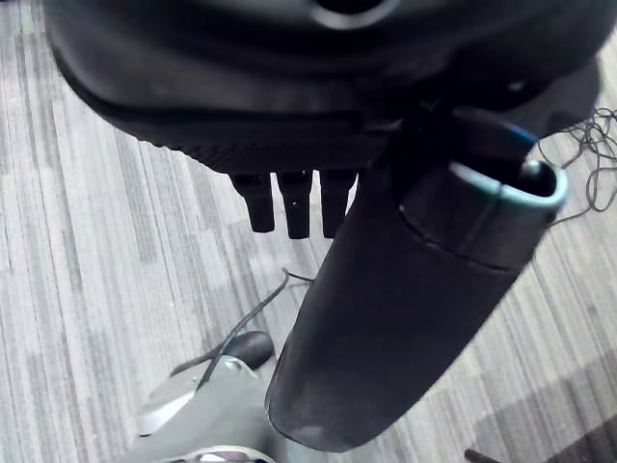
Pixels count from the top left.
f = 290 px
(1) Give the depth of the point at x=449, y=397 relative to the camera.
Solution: 27.2 inches
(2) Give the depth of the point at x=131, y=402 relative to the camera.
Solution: 21.1 inches
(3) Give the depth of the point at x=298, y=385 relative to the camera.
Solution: 3.3 inches
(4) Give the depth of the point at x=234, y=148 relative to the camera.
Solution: 2.4 inches
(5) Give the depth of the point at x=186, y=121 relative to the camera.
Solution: 2.0 inches
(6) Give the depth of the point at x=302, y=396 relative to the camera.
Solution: 3.4 inches
